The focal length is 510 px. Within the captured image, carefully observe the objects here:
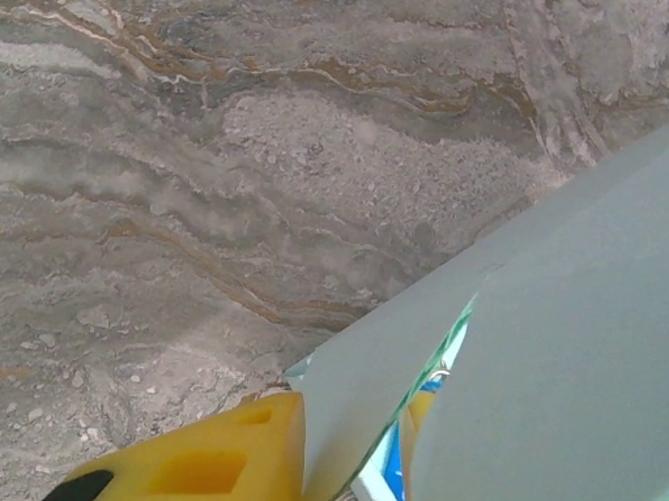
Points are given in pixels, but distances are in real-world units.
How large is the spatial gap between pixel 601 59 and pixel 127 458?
1.083 feet

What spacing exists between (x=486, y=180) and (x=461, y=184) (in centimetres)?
1.5

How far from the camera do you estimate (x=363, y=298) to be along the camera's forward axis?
216mm

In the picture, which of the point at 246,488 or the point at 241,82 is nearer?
the point at 246,488

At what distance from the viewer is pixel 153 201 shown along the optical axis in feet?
0.654

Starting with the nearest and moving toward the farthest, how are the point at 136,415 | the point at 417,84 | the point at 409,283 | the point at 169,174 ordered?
the point at 136,415 → the point at 169,174 → the point at 409,283 → the point at 417,84

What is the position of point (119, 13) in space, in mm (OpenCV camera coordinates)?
(-91, -101, 213)

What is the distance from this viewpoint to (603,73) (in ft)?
0.974

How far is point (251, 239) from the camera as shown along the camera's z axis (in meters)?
0.208

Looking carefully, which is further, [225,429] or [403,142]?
[403,142]

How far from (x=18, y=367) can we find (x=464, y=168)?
201mm

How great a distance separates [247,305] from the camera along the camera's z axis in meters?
0.201

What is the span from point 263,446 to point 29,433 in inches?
5.39

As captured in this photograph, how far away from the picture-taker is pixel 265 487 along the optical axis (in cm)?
6.2

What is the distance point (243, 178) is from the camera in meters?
0.213

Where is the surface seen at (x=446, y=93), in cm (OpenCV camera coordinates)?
(5.7, -8.0, 25.7)

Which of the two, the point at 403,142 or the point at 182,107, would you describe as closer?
the point at 182,107

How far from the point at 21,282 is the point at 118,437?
2.49 inches

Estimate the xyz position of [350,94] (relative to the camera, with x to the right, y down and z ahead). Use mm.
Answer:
(8, -74, 239)

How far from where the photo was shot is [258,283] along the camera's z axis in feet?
0.670

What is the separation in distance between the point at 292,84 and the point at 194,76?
43 mm

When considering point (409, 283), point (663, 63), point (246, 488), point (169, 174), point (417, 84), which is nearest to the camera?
point (246, 488)

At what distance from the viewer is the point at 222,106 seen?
218 millimetres
